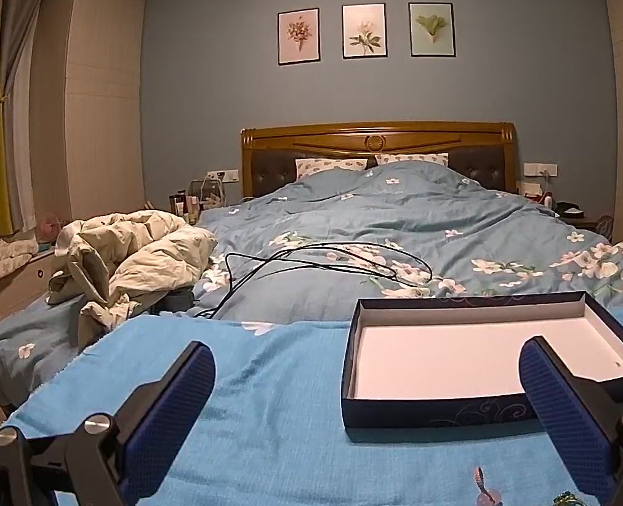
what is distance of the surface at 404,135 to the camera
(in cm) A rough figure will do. I'd estimate 226 centimetres.
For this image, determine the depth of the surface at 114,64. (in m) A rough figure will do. The surface at 114,64 sits about 2.30 metres away.
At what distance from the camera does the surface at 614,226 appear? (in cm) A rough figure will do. 211 centimetres from the camera.
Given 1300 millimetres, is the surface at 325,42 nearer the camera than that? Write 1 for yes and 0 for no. 0
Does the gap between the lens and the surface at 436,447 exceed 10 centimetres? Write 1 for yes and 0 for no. 1
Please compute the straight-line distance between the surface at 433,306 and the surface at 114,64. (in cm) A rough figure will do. 287 centimetres
